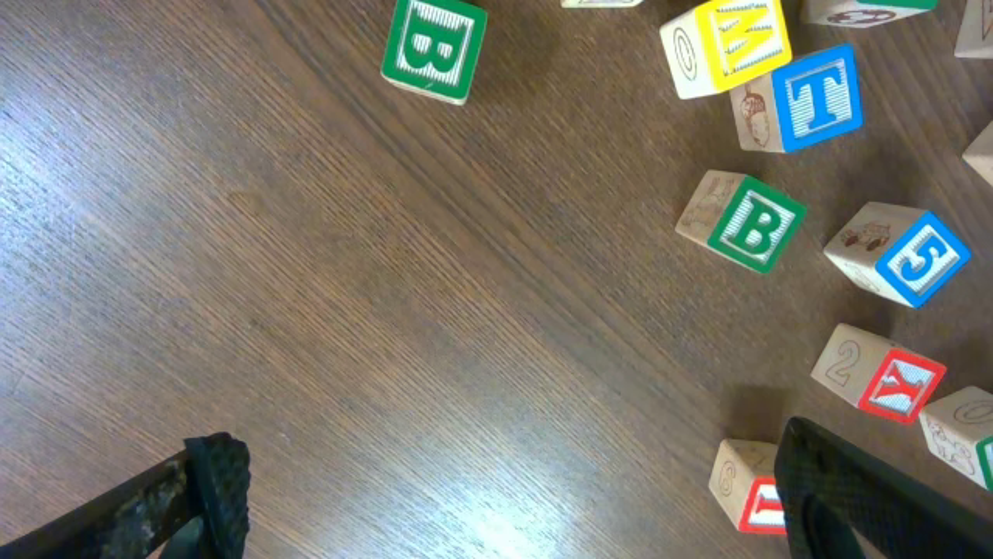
Robot, how far forward along the gripper's pointing direction is the block seen at 439,25 from your fingertips in metres?
0.117 metres
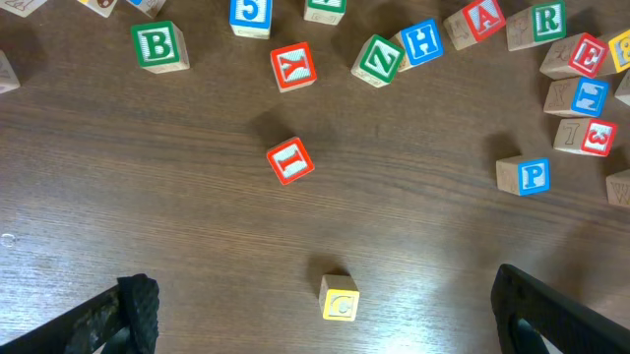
Robot, how far forward along the gripper's pointing direction is the red-framed block seen at 287,156 from your fingertips in metres?
0.172 metres
